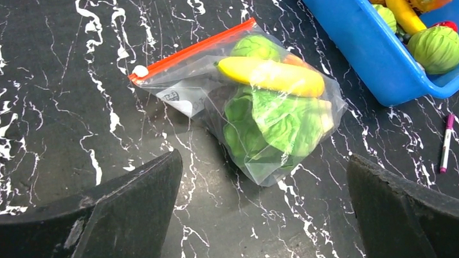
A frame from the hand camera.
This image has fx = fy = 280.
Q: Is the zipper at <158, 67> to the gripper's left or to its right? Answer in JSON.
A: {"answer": "left"}
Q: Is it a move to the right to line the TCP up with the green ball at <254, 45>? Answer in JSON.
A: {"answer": false}
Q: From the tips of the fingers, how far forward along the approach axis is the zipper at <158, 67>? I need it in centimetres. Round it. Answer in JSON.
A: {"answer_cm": 19}
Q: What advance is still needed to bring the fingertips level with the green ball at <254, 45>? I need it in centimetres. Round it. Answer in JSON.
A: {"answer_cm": 24}
